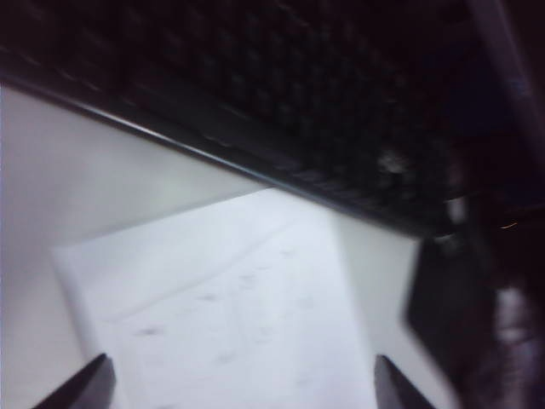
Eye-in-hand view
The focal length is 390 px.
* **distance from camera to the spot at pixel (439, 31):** 0.323 metres
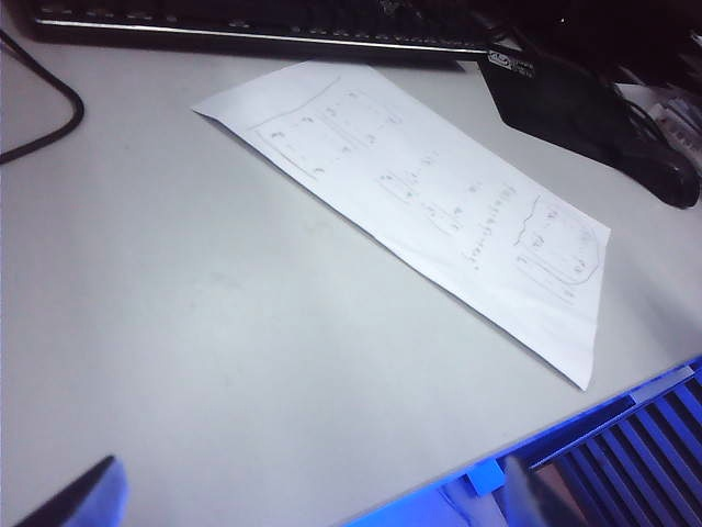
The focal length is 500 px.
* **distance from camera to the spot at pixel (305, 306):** 0.250 metres
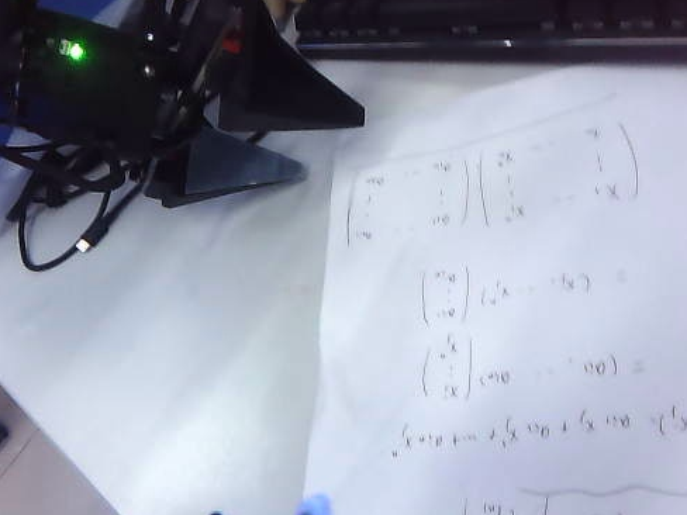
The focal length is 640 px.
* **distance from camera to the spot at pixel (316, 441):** 0.305 metres
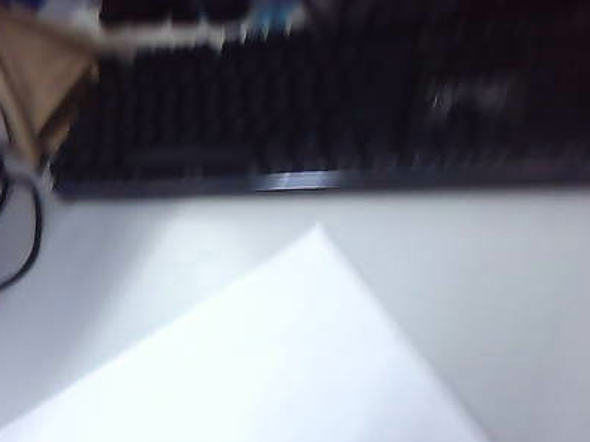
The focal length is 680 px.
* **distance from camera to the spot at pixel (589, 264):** 0.367 metres
